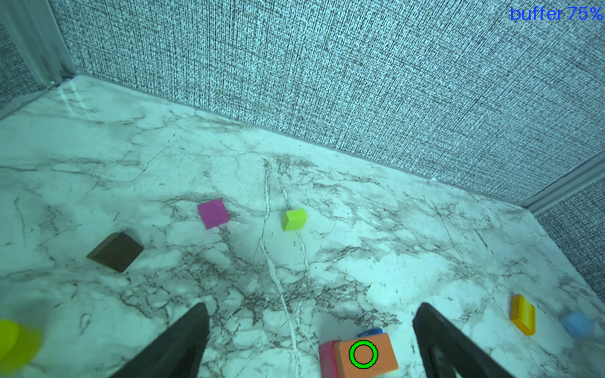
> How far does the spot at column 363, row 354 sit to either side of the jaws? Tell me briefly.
5.1 cm right, roughly.
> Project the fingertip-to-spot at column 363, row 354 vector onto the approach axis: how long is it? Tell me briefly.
The spot at column 363, row 354: 5.4 cm.
